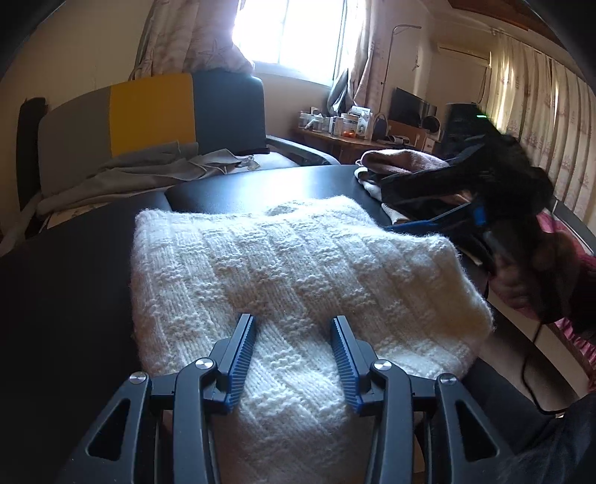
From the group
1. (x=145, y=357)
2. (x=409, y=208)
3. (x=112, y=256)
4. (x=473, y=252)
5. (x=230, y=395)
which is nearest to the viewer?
(x=230, y=395)

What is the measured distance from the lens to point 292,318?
4.94 inches

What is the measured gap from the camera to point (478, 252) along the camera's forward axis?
320mm

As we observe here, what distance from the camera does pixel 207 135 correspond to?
84.9 centimetres

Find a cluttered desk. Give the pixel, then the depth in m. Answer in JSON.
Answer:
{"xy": [335, 127], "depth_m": 1.275}

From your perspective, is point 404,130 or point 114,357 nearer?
point 114,357

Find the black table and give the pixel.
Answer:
[67,283]

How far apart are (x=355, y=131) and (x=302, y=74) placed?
0.57 m

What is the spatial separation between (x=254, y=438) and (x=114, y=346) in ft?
0.58

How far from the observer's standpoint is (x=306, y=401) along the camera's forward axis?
8.6 centimetres

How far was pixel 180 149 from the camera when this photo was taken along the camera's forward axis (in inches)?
29.93

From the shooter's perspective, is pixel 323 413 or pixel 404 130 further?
pixel 404 130

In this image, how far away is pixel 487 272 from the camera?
318 mm

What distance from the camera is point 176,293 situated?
0.12 metres

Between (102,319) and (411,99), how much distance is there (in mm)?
2873

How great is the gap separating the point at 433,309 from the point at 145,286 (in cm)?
19.2

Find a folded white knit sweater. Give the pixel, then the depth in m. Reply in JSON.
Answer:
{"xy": [291, 268], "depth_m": 0.142}

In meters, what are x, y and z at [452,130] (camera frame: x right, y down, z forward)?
(0.146, -0.117, 0.146)

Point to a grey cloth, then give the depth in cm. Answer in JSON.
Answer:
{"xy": [149, 168], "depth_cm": 65.5}

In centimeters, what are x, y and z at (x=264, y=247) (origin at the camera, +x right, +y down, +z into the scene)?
(-1.8, -0.8, 15.0)

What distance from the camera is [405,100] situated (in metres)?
1.80
